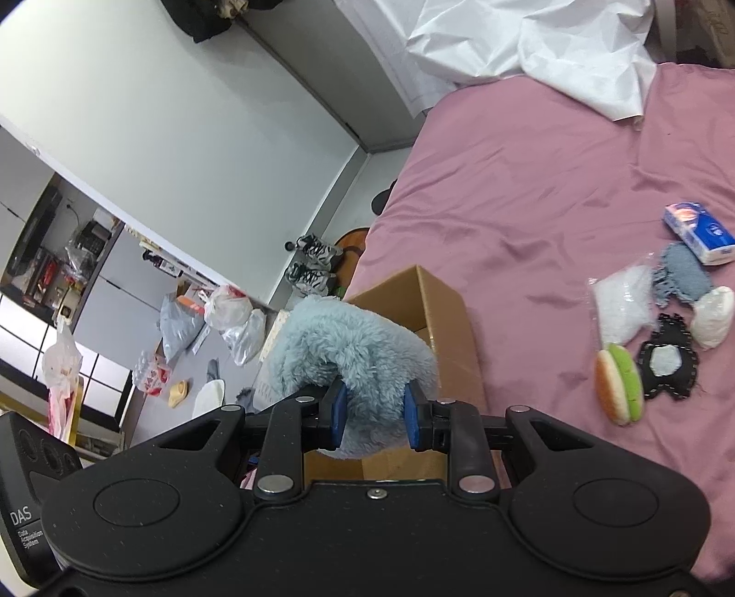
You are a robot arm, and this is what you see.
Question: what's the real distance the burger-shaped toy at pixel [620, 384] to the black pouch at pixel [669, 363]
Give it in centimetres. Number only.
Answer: 5.2

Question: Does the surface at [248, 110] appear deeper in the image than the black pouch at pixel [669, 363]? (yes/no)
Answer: Yes

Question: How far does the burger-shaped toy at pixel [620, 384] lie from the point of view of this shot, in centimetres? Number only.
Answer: 18.8

